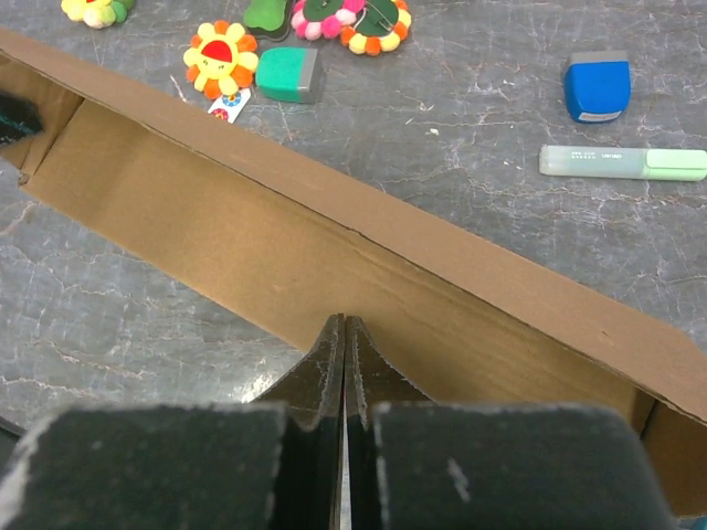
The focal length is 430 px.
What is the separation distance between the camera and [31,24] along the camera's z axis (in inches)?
17.43

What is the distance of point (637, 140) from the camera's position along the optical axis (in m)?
0.338

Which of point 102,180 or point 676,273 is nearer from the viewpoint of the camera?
point 102,180

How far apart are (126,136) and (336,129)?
0.716 feet

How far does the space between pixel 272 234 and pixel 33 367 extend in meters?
0.321

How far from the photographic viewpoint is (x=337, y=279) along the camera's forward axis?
0.510ft

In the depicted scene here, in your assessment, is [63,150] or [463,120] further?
[463,120]

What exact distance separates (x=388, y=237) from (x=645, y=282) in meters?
0.275

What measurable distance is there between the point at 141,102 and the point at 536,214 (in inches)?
11.19

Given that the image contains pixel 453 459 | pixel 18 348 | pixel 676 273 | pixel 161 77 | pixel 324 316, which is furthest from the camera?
pixel 161 77

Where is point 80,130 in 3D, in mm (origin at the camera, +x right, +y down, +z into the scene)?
(-116, -58, 183)

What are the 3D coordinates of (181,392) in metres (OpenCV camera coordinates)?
(-0.133, 0.099, 0.337)

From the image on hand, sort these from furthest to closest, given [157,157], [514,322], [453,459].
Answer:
[157,157]
[514,322]
[453,459]

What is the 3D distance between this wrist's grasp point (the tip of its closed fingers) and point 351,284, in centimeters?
1.5

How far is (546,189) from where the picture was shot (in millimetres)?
338

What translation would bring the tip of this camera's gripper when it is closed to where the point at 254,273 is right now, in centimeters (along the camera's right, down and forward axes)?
(-3.4, -1.8, 1.3)

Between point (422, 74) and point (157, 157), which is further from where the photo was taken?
point (422, 74)

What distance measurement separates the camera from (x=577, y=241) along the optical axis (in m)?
0.327

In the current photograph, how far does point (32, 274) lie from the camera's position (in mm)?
377

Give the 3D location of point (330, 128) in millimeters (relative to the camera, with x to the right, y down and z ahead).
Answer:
(-18, -119, 373)

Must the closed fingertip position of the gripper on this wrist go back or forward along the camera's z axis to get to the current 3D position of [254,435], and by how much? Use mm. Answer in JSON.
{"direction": "back", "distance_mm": 117}

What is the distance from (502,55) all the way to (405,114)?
0.098 m

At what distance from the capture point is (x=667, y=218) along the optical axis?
0.322 meters

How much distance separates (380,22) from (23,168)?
0.301m

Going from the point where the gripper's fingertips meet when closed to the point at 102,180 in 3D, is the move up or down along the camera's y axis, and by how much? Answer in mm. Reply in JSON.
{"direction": "up", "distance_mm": 56}

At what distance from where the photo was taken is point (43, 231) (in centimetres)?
38.6

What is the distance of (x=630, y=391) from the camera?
0.409 feet
